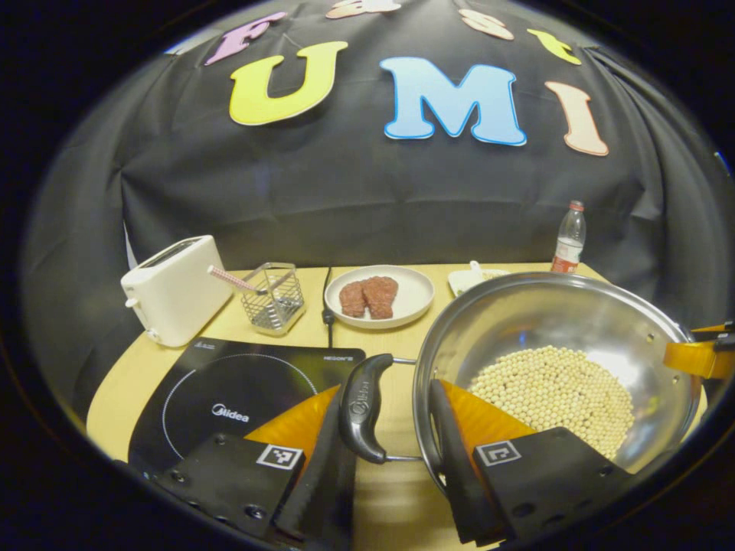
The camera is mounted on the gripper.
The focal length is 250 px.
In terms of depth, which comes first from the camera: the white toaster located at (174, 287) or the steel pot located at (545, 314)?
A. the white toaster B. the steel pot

B.

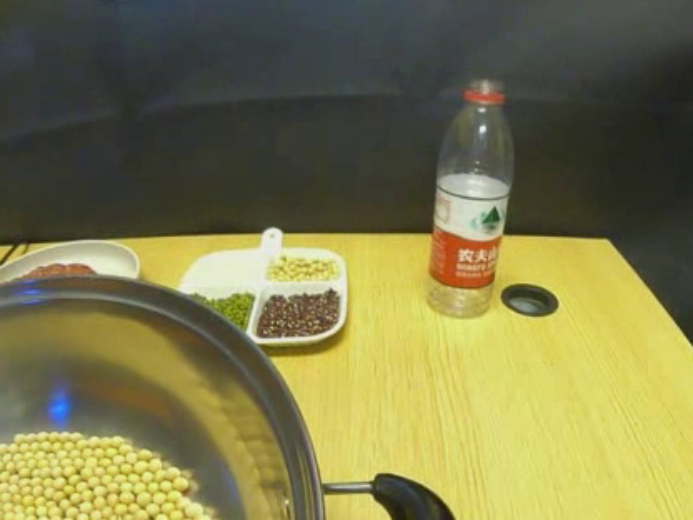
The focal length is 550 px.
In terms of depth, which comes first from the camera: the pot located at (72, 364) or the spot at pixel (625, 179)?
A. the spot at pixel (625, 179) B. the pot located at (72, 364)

B.

